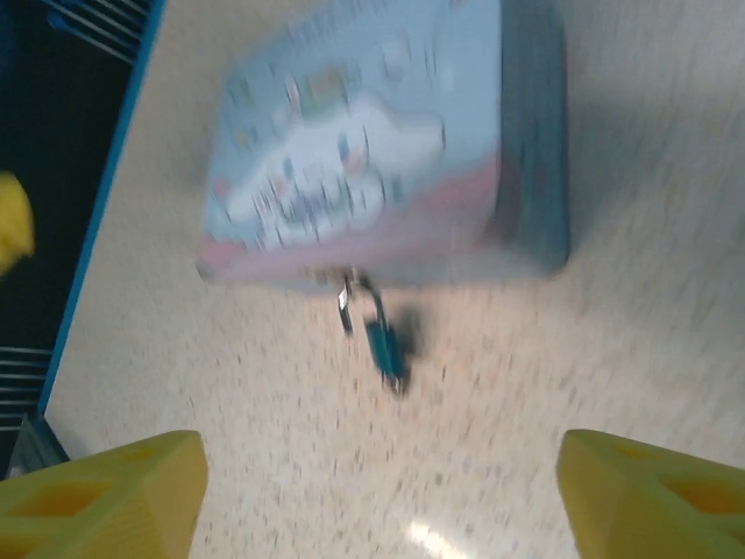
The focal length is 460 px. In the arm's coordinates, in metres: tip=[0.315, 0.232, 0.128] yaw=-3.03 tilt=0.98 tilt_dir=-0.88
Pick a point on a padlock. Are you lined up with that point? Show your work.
Padlock: pixel (381, 338)
Spot straight below the gripper: (566, 441)
Offset right in the picture ≈ -0.074 m
Offset up in the picture ≈ 0.048 m
Picture right, in the arm's axes = (cos(yaw), sin(yaw)) = (cos(-3.03), sin(-3.03)) = (-0.994, -0.111)
Picture up, in the arm's axes = (-sin(yaw), cos(yaw)) = (0.111, -0.994)
Move = offset right × picture right + offset up × picture up = -0.074 × (-0.994, -0.111) + 0.048 × (0.111, -0.994) = (0.079, -0.039) m
Target = tip + move = (0.315, 0.232) + (0.079, -0.039) = (0.394, 0.193) m
Length of the move = √(0.079² + (-0.039)²) = 0.088 m
Lined up (within 0.02 m)? 0.088 ≥ 0.02, so no
